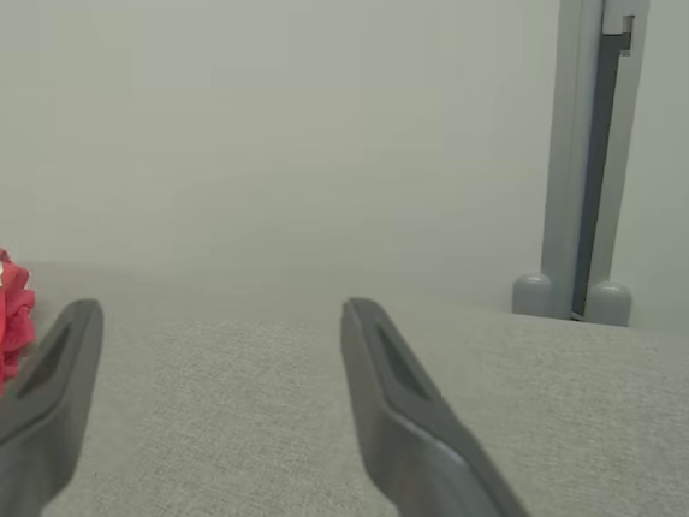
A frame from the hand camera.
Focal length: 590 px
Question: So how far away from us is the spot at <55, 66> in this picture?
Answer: 79.0 cm

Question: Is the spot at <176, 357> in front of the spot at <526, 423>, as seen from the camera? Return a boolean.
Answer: false

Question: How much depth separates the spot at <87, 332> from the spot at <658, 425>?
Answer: 20.4 cm

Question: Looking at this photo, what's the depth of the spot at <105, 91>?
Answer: 78.2 cm

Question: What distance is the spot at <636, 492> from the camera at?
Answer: 25.4 cm

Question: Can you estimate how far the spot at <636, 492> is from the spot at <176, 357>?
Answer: 23.5 cm

